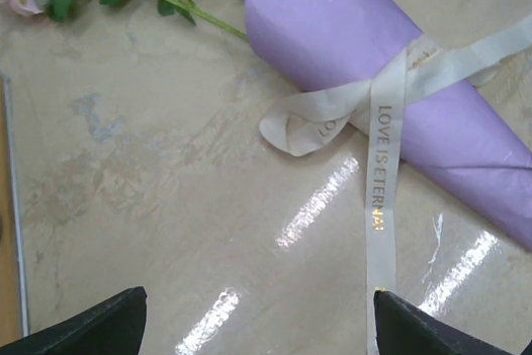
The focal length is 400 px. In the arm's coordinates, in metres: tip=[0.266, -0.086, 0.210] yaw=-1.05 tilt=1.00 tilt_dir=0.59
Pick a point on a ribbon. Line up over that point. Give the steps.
Ribbon: pixel (423, 68)
Where the gripper would land: (294, 297)
Offset right in the picture: about 0.105 m
Offset up in the picture: about 0.173 m
Picture right, in the arm's axes = (cos(yaw), sin(yaw)) = (cos(-1.05), sin(-1.05)) = (0.498, -0.867)
Picture up, in the arm's axes = (-sin(yaw), cos(yaw)) = (0.867, 0.498)
Move = offset right * picture right + offset up * picture up = 0.105 * (0.498, -0.867) + 0.173 * (0.867, 0.498) = (0.202, -0.005) m
New position = tip + move = (0.266, -0.086) + (0.202, -0.005) = (0.468, -0.091) m
Length of the move = sqrt(0.202^2 + (-0.005)^2) = 0.202 m
Already lined up (within 0.02 m)? 0.202 >= 0.02, so no
